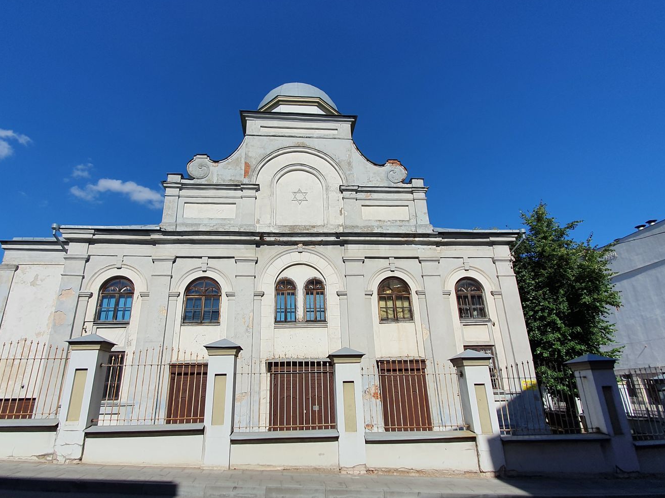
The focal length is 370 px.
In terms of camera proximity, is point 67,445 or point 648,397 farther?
point 648,397

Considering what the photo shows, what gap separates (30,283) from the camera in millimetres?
13330

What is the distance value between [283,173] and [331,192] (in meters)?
2.15

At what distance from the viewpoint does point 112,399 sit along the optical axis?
1117 centimetres

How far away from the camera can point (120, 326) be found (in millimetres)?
12523

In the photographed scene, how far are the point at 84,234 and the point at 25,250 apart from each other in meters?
2.58

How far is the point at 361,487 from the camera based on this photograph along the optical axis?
22.2 feet

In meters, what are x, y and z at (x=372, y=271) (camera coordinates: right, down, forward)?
(1.48, 0.84, 14.20)

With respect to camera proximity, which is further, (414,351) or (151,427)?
(414,351)

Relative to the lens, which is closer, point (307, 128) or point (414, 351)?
point (414, 351)

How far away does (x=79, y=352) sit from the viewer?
796 cm

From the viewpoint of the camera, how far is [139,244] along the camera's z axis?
44.7 feet

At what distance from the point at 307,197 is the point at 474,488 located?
11222mm

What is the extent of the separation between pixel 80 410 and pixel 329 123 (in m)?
13.7

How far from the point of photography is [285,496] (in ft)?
21.1

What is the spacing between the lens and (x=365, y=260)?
46.9 feet

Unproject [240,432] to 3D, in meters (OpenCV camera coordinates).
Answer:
(-2.01, 3.99, 8.06)

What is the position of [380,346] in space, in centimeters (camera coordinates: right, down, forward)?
(169, 346, 1326)

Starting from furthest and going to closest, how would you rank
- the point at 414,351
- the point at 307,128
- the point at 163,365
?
the point at 307,128, the point at 414,351, the point at 163,365

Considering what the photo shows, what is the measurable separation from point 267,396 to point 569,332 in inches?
458

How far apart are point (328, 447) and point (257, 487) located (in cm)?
183

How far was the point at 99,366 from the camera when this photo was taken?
26.3 ft

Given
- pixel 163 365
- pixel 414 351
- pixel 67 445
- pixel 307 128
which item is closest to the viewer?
pixel 67 445
